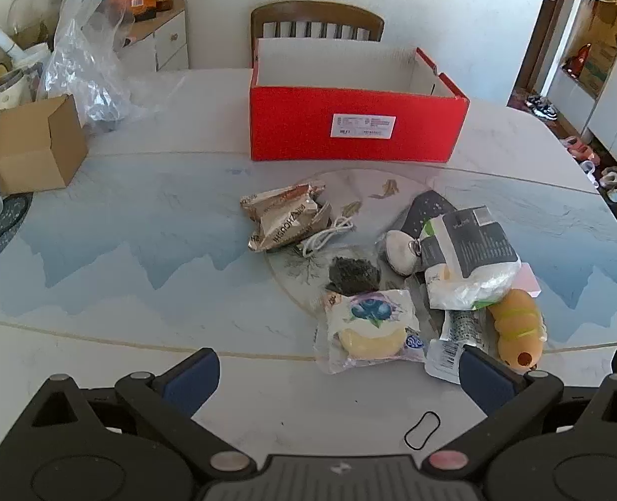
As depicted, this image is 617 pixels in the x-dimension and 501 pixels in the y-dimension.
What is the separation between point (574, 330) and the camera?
33.3cm

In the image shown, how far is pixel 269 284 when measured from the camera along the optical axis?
36.0cm

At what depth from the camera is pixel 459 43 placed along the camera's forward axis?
116.5 cm

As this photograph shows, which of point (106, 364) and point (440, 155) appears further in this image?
point (440, 155)

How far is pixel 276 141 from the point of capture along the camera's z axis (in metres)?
0.465

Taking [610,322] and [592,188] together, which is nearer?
[610,322]

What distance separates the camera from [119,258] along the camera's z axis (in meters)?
0.371

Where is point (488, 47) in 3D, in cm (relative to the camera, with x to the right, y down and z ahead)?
(67.0, -79.2, 115.8)

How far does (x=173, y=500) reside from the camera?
1.84 inches

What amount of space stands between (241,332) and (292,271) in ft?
0.273

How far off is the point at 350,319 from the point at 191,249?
19.3cm

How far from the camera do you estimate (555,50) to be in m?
2.274

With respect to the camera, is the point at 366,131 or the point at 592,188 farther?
the point at 592,188

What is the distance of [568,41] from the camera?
2164 mm

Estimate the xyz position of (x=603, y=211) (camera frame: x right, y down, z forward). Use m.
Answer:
(0.499, -0.073, 0.488)

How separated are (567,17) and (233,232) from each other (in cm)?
329.8

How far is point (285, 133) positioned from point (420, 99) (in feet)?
0.577

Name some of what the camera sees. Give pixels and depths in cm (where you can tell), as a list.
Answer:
- white cable [326,237]
- blueberry pastry pack [371,329]: 28.5 cm
- open red box [354,123]: 45.3 cm
- orange hot-dog toy [518,329]: 28.8 cm
- small cardboard box [38,150]: 38.9 cm
- white-and-black bag [471,254]: 31.9 cm
